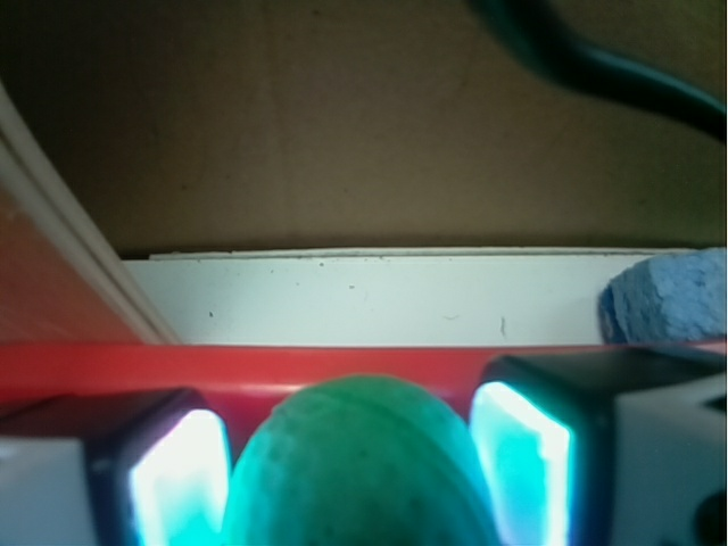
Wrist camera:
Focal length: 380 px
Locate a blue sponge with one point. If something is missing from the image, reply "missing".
(666,296)

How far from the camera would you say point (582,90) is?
81 mm

